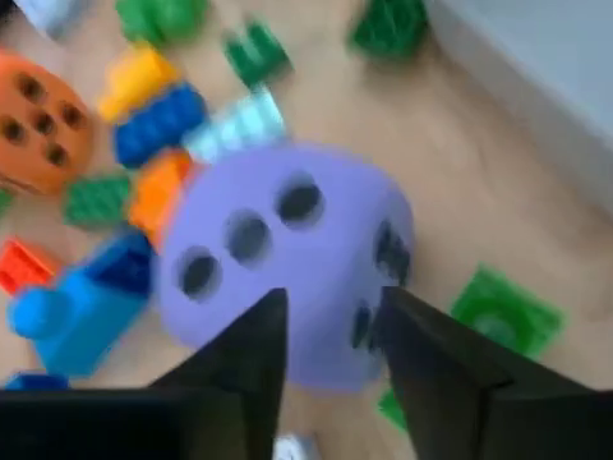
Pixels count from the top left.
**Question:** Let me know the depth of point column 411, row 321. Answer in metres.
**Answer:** The depth of point column 411, row 321 is 0.083 m.

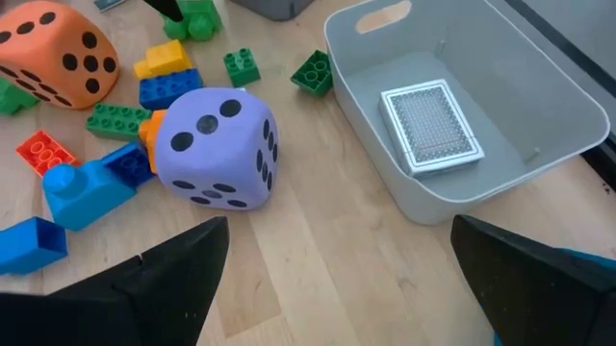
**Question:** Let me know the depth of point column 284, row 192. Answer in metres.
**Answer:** The depth of point column 284, row 192 is 0.290 m.

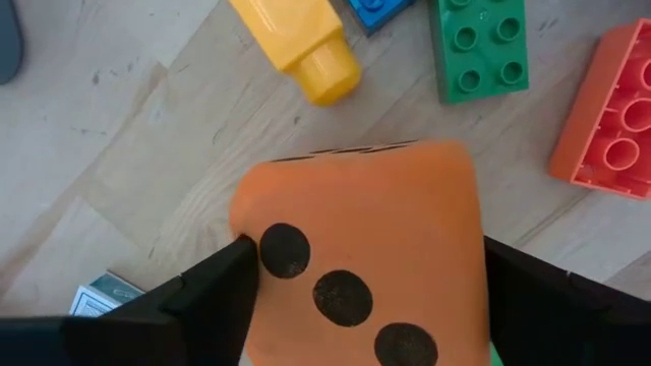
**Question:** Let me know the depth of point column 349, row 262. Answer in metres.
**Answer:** The depth of point column 349, row 262 is 0.085 m.

